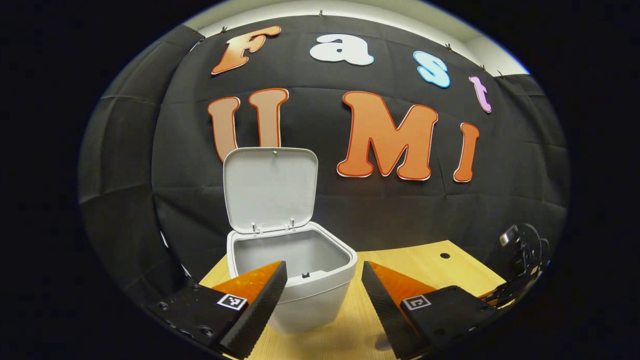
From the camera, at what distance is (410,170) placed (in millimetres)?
539

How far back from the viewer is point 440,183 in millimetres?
571

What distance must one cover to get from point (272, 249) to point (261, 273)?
0.978 feet

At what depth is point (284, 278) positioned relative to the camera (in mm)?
129

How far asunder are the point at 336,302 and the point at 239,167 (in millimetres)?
365

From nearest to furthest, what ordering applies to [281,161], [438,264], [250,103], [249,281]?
[249,281] → [281,161] → [250,103] → [438,264]

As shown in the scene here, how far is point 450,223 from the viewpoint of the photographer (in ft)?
2.11

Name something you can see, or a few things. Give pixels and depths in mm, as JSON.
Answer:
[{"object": "desktop garbage bin", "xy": [309, 295], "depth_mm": 197}]

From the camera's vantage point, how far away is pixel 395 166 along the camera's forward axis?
21.02 inches

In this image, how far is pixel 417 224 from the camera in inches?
24.89

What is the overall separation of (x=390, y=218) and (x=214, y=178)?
71.5cm

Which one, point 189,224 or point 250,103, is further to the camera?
point 189,224

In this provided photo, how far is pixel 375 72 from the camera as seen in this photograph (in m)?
0.45

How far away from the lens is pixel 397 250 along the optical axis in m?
0.68

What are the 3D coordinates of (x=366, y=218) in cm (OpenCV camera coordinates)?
(18.1, 17.0, 60.8)

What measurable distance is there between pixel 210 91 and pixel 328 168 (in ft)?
1.89

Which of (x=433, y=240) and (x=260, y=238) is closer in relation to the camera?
(x=260, y=238)

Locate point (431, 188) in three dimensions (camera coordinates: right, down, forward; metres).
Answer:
(0.465, 0.033, 0.576)
